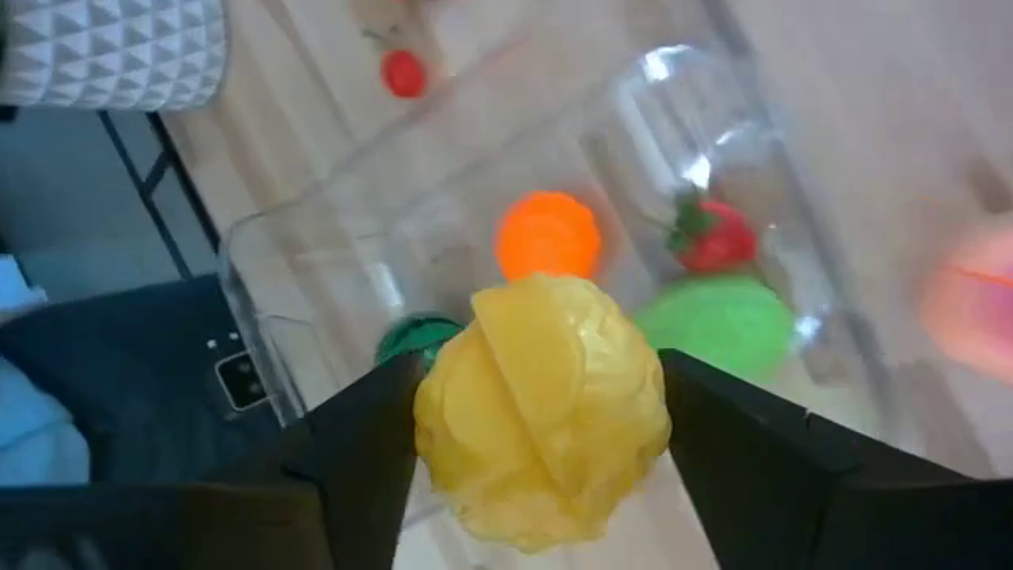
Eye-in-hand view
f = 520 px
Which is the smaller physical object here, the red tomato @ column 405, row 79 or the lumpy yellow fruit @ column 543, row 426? The red tomato.
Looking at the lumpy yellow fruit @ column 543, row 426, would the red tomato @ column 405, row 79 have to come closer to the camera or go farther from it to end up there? Closer.
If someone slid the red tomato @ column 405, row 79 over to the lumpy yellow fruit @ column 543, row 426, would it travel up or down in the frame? Down.
